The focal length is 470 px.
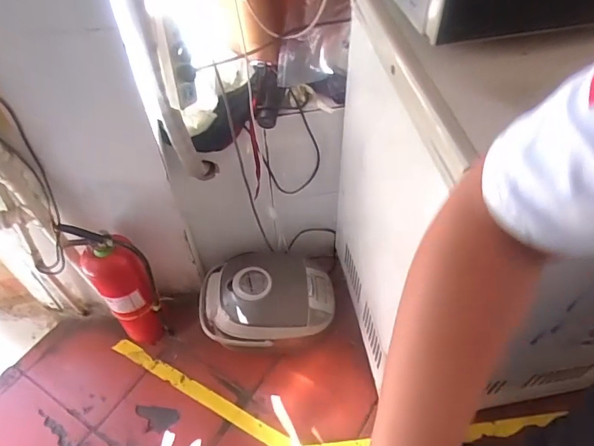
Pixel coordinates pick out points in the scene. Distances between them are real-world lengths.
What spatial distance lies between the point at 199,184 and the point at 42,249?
0.43 metres

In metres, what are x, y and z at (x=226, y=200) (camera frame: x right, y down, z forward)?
(-0.200, -0.063, 1.322)

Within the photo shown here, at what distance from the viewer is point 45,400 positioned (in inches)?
53.67

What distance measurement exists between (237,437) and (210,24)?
103.7 centimetres

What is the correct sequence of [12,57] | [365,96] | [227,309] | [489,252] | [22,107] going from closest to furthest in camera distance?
[489,252]
[12,57]
[22,107]
[365,96]
[227,309]

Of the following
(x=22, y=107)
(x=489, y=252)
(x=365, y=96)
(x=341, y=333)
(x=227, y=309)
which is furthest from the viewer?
(x=341, y=333)

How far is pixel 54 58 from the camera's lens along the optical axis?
0.88m

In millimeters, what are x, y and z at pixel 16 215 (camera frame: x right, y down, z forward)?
(-652, -17, 1093)

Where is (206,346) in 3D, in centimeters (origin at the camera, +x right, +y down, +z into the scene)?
(-27.2, 37.0, 141.1)

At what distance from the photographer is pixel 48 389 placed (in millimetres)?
1383

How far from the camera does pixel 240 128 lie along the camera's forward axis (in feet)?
3.72

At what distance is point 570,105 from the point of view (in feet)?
0.92

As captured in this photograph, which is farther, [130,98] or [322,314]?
[322,314]

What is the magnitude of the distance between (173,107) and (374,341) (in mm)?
756

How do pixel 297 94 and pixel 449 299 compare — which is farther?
pixel 297 94

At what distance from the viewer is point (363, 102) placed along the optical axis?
3.874ft

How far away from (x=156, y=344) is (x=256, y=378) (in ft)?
1.06

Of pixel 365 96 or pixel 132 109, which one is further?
pixel 365 96

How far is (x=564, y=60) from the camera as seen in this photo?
696mm

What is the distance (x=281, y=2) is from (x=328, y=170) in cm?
45.2

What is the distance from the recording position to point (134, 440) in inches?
50.57

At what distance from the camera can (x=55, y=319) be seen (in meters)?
1.51

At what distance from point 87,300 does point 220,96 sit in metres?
0.85
